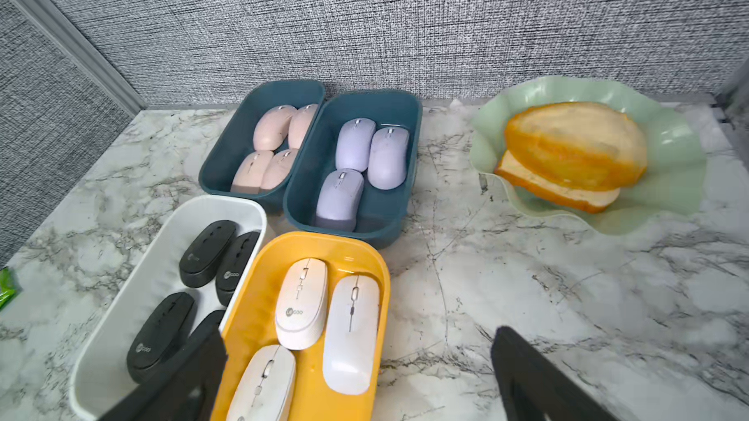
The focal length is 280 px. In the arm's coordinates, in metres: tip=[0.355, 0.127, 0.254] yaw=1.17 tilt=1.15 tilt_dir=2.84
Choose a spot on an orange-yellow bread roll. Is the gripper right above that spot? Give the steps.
Orange-yellow bread roll: pixel (573, 142)
Going straight down, the gripper lands at: (410, 400)
Gap right in the image ≈ 0.203 m
Gap up in the image ≈ 0.208 m
Image right, in the arm's axes = (cos(yaw), sin(yaw)) = (cos(1.17), sin(1.17)) = (0.390, 0.921)
Image up, in the arm's axes = (-sin(yaw), cos(yaw)) = (-0.921, 0.390)
Move = gap right · image right + gap up · image up = 0.203 · (0.390, 0.921) + 0.208 · (-0.921, 0.390) = (-0.112, 0.268) m
Target = tip + move = (0.355, 0.127) + (-0.112, 0.268) = (0.243, 0.395) m
Length of the move = √((-0.112)² + 0.268²) = 0.290 m
Lined up (within 0.02 m)? 0.290 ≥ 0.02, so no
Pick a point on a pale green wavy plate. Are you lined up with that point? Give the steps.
Pale green wavy plate: pixel (675, 188)
Going straight down, the gripper lands at: (410, 400)
Gap right in the image ≈ 0.288 m
Gap up in the image ≈ 0.159 m
Image right, in the arm's axes = (cos(yaw), sin(yaw)) = (cos(1.17), sin(1.17)) = (0.390, 0.921)
Image up, in the arm's axes = (-sin(yaw), cos(yaw)) = (-0.921, 0.390)
Move = gap right · image right + gap up · image up = 0.288 · (0.390, 0.921) + 0.159 · (-0.921, 0.390) = (-0.034, 0.327) m
Target = tip + move = (0.355, 0.127) + (-0.034, 0.327) = (0.321, 0.454) m
Length of the move = √((-0.034)² + 0.327²) = 0.329 m
Lined up (within 0.02 m)? 0.329 ≥ 0.02, so no
